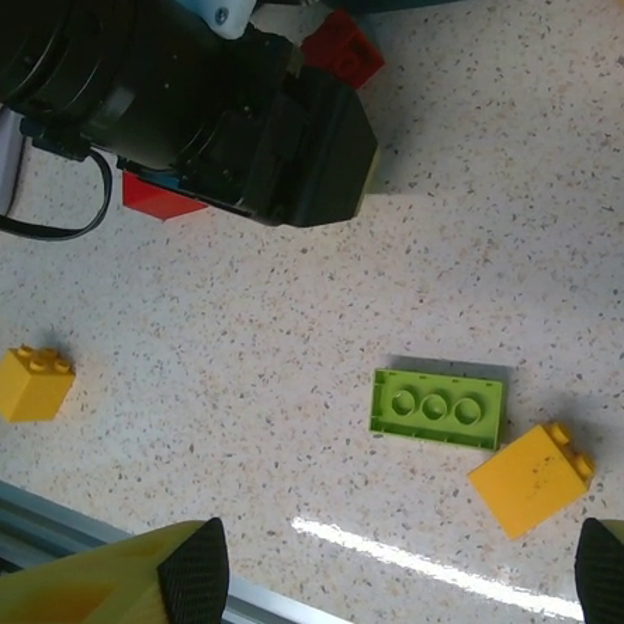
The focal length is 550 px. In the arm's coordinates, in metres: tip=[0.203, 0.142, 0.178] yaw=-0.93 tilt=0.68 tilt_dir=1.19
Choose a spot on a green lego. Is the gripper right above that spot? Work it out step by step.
Green lego: at (457, 411)
Where the gripper would land: (536, 462)
Error right in the image ~ -0.039 m
Error up in the image ~ 0.020 m
Image right, in the arm's axes = (cos(yaw), sin(yaw)) = (cos(-0.93), sin(-0.93)) = (0.598, -0.802)
Image up, in the arm's axes = (-sin(yaw), cos(yaw)) = (0.802, 0.598)
Move = error right * image right + error up * image up = -0.039 * (0.598, -0.802) + 0.020 * (0.802, 0.598) = (-0.007, 0.043) m
Target = tip + move = (0.203, 0.142) + (-0.007, 0.043) = (0.196, 0.185) m
Length of the move = sqrt((-0.007)**2 + 0.043**2) = 0.044 m
Lined up (within 0.02 m)? 0.044 >= 0.02, so no
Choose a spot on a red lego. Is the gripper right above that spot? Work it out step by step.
Red lego: at (339, 48)
Where the gripper would land: (536, 462)
Error right in the image ~ -0.088 m
Error up in the image ~ 0.200 m
Image right, in the arm's axes = (cos(yaw), sin(yaw)) = (cos(-0.93), sin(-0.93)) = (0.598, -0.802)
Image up, in the arm's axes = (-sin(yaw), cos(yaw)) = (0.802, 0.598)
Move = error right * image right + error up * image up = -0.088 * (0.598, -0.802) + 0.200 * (0.802, 0.598) = (0.108, 0.190) m
Target = tip + move = (0.203, 0.142) + (0.108, 0.190) = (0.311, 0.332) m
Length of the move = sqrt(0.108**2 + 0.190**2) = 0.219 m
Lined up (within 0.02 m)? 0.219 >= 0.02, so no
